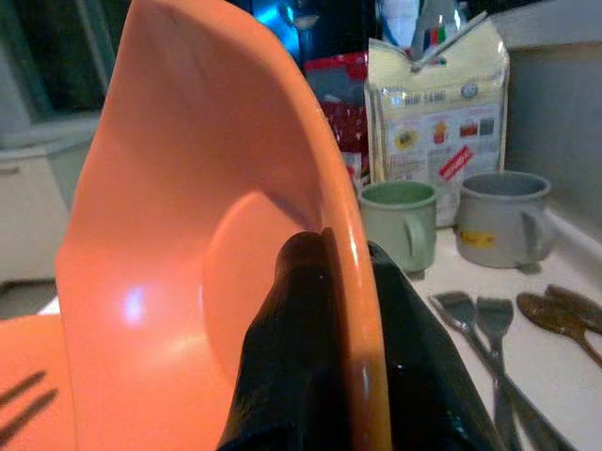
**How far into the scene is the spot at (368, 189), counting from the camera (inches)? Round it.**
Its depth is about 17 in.

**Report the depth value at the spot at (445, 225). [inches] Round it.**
I'd say 18 in.

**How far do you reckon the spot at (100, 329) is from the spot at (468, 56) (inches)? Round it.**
My estimate is 17 in.

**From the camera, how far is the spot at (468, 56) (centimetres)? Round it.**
Its depth is about 42 cm.

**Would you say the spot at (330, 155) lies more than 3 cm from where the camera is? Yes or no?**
Yes

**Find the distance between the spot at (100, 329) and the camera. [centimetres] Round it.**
Roughly 17 cm.

